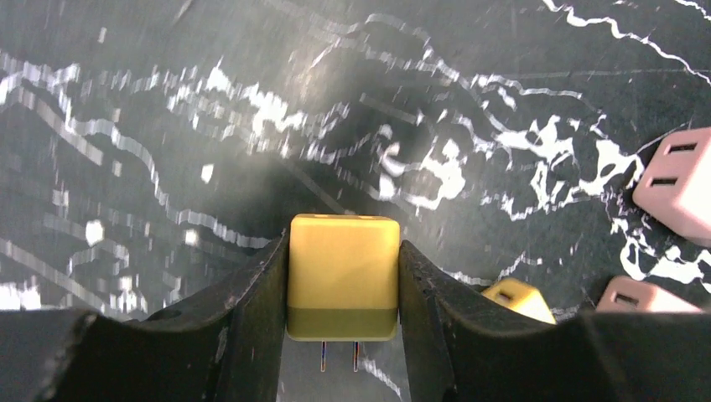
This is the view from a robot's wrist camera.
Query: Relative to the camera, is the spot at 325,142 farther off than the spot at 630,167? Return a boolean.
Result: False
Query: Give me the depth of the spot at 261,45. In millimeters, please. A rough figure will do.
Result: 145
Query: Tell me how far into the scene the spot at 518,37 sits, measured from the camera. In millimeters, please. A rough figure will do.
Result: 163
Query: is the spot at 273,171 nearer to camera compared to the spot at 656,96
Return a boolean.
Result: True
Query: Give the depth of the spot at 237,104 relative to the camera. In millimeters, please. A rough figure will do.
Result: 146
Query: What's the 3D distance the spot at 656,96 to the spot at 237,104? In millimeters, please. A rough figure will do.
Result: 200
